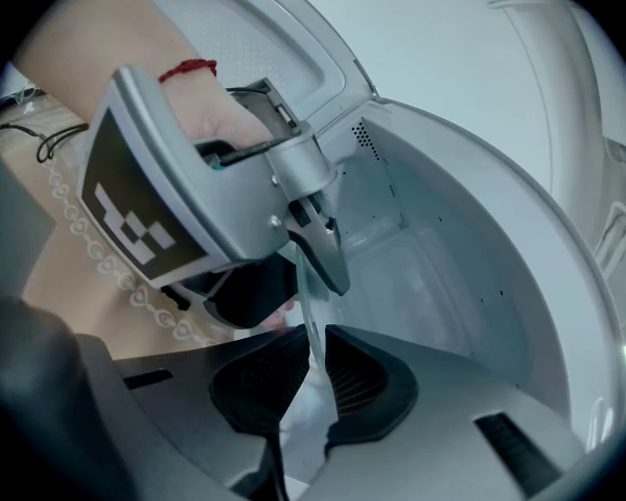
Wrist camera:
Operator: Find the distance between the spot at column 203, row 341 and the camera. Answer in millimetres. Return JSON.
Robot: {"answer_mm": 116}
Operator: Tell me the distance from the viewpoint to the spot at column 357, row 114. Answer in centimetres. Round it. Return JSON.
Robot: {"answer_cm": 13}
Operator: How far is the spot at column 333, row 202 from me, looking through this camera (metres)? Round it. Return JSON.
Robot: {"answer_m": 0.25}
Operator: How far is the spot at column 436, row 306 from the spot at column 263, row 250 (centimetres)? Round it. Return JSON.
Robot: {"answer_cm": 29}
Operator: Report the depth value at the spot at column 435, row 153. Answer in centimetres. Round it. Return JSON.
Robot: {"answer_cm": 7}
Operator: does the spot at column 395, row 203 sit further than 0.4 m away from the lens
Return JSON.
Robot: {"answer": false}
